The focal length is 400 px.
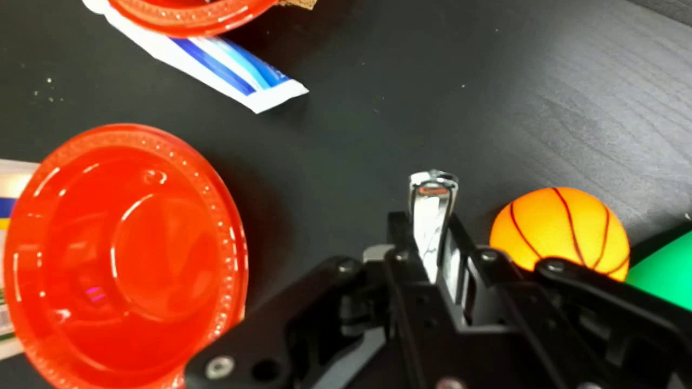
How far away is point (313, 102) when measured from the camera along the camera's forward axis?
0.273m

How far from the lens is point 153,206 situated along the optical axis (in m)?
0.294

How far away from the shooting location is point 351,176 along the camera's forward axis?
0.872 ft

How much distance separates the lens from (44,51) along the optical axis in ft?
1.068

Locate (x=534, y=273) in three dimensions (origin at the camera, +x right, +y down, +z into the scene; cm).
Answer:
(5.7, 2.4, 12.1)

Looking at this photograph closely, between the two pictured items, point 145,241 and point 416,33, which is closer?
point 416,33

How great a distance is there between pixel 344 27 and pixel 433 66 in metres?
0.067

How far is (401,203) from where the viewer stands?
0.845 feet

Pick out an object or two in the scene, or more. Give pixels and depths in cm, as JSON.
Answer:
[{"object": "red bowl", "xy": [126, 259], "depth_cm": 29.9}, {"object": "fork", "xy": [430, 211], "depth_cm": 15.5}, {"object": "worktop", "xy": [335, 161], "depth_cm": 26.8}]

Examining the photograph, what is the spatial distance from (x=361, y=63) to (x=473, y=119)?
0.271 ft

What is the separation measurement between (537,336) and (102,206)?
29.6cm

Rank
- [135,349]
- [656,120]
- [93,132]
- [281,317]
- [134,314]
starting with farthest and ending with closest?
[134,314] → [135,349] → [93,132] → [656,120] → [281,317]

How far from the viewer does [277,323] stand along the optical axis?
96 mm

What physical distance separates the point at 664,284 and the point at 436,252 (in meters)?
0.116

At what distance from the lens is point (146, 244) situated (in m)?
0.295

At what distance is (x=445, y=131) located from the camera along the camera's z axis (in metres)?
0.253

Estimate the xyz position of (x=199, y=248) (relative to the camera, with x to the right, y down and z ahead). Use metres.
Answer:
(-0.107, 0.038, 0.284)

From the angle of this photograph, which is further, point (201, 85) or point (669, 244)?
point (201, 85)
